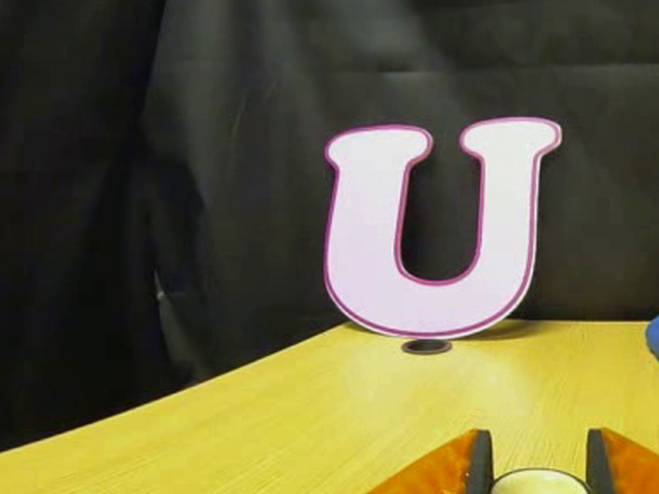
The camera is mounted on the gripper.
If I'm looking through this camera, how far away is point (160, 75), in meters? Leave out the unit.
0.790
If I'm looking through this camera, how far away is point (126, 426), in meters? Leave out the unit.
0.376
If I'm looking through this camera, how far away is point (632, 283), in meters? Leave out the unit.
0.579
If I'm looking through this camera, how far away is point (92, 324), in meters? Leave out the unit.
0.737
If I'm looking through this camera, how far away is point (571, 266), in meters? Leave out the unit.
0.615
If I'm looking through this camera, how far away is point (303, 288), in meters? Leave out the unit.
0.745
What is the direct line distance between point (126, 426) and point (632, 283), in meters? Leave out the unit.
0.567
